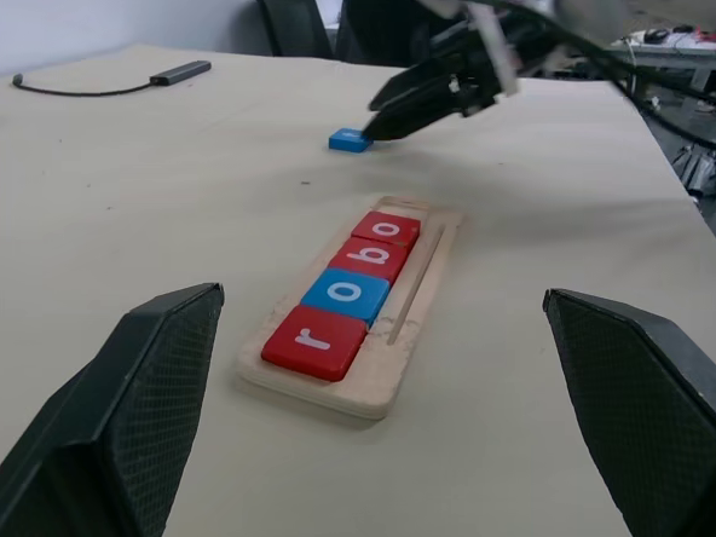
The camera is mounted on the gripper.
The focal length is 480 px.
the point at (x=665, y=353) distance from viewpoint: 2.7 inches
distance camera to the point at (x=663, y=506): 2.6 inches
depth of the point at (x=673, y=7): 11.4 inches
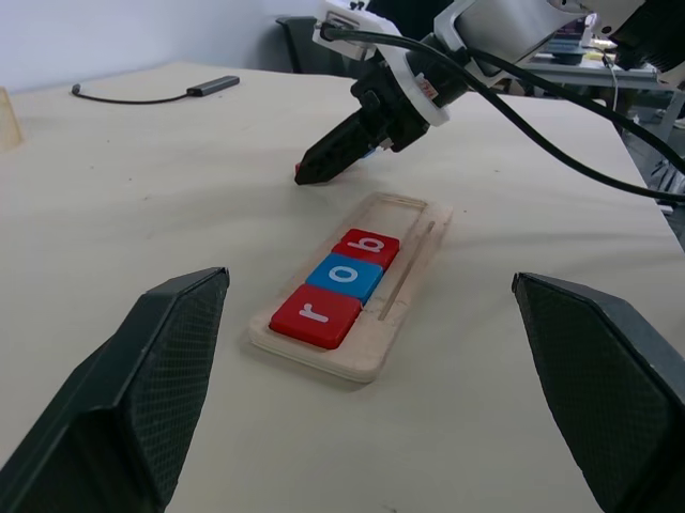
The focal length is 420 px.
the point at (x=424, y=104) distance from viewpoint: 11.4 inches
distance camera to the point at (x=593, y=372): 2.8 inches
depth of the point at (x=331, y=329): 7.8 inches
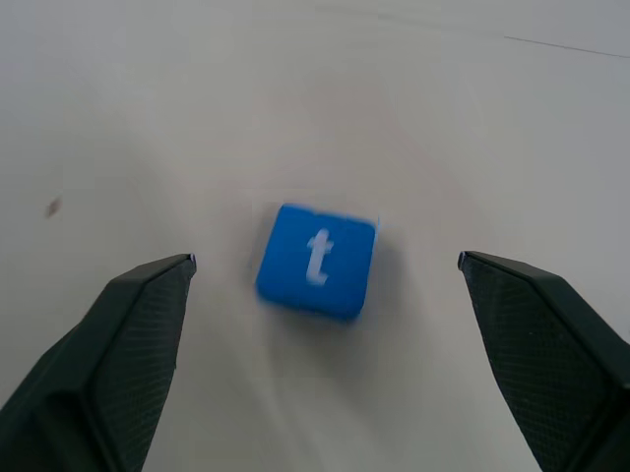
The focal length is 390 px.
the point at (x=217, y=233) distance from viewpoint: 5.2 inches
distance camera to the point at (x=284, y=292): 4.3 inches
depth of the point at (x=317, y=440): 4.1 inches
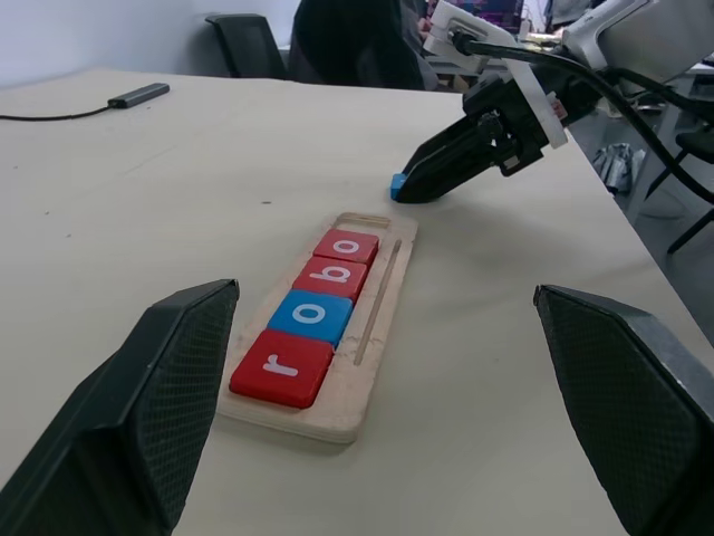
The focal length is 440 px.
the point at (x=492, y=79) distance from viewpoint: 11.3 inches
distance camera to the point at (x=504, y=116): 11.4 inches
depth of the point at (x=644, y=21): 9.6 inches
